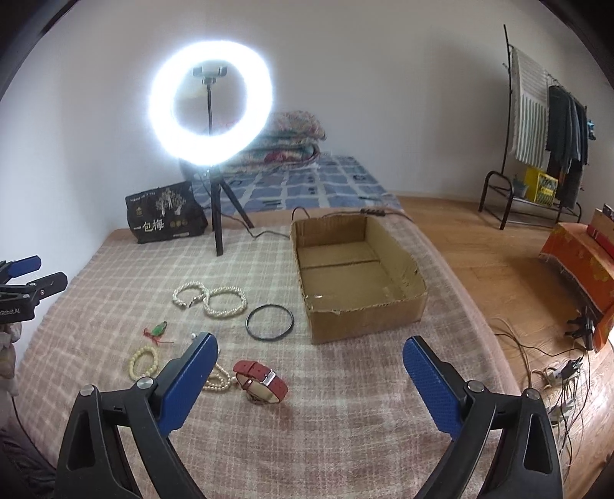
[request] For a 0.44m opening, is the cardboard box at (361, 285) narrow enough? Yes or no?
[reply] Yes
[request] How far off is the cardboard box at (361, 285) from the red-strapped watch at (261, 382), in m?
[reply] 0.240
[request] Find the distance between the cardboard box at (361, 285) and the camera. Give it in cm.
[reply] 39.1
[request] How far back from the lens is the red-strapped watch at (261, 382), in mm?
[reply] 212
